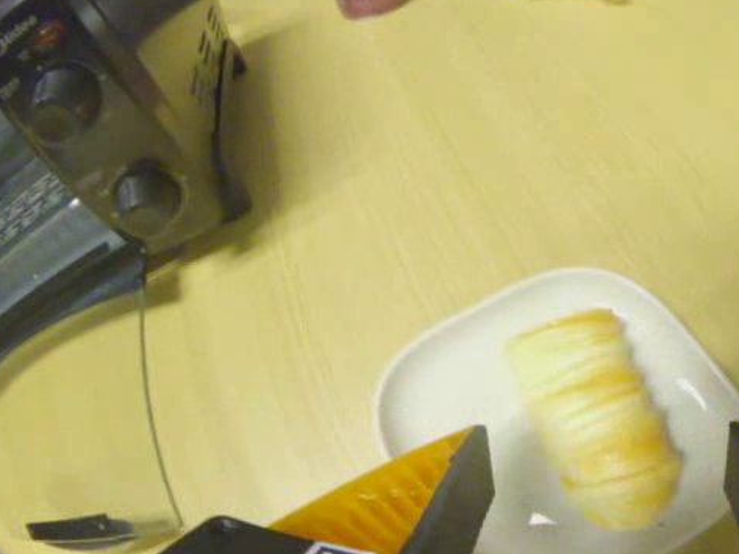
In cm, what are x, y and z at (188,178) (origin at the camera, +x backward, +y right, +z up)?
(-25.6, -10.2, 5.3)

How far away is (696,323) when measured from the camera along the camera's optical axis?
0.635ft

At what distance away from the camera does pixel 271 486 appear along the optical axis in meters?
0.239

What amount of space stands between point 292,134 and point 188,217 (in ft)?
0.403

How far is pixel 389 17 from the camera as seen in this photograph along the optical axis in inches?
15.73

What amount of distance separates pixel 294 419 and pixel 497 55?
292 mm

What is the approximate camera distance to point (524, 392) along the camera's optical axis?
0.200m

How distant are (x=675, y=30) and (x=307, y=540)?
1.284ft

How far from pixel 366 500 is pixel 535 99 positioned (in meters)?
0.275

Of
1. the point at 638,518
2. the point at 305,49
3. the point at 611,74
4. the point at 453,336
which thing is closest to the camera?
the point at 638,518

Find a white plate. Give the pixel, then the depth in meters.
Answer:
(453,384), 0.218 meters

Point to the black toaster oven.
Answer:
(53,144)

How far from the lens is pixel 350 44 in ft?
1.297

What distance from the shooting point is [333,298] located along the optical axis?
27.5 centimetres

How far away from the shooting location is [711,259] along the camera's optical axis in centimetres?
20.2

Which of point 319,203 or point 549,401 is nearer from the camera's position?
point 549,401

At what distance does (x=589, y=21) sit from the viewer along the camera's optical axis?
0.308 m

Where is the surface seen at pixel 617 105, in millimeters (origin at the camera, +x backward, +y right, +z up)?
(-263, 141, 120)

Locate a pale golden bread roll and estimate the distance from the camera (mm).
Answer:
(596, 414), 177 mm

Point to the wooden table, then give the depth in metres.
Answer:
[578,125], 0.266 metres

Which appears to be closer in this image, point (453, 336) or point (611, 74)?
point (453, 336)
